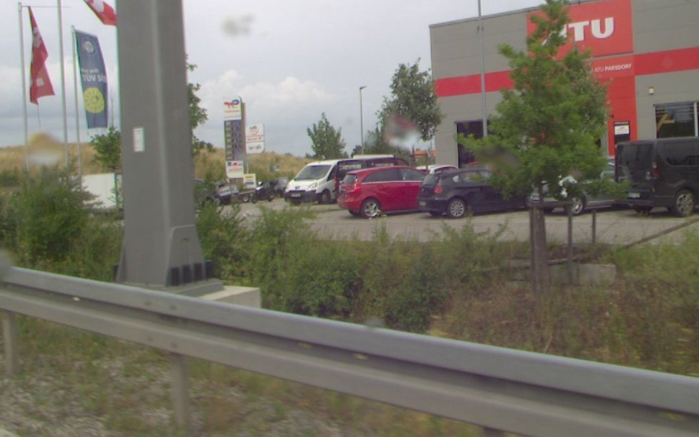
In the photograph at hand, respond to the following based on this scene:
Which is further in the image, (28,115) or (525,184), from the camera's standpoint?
(28,115)

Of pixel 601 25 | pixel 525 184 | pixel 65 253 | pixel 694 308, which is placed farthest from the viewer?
pixel 601 25

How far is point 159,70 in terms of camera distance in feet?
20.8

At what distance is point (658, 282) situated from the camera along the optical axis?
1007 centimetres

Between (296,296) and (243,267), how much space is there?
2.32m

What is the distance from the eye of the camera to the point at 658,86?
3254 centimetres

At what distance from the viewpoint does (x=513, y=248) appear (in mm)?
13934

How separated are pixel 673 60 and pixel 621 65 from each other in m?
2.49

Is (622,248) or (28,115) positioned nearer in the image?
(622,248)

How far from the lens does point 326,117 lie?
181ft

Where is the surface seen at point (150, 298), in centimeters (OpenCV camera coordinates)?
(-174, 67, 639)

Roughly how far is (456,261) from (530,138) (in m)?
3.20

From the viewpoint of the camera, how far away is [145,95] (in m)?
6.41

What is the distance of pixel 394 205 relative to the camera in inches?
904

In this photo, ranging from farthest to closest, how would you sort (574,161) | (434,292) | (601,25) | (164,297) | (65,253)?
1. (601,25)
2. (65,253)
3. (434,292)
4. (574,161)
5. (164,297)

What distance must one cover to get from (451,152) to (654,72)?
11864 millimetres

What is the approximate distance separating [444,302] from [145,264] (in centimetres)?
745

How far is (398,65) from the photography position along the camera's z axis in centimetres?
2606

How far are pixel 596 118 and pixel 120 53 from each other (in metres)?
18.7

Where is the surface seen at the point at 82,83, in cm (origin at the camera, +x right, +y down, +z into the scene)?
(-1120, -549, 3011)

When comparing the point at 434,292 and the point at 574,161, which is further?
the point at 434,292

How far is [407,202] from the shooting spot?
23.1 meters

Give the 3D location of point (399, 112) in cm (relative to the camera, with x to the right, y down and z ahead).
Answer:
(186, -380, 2577)
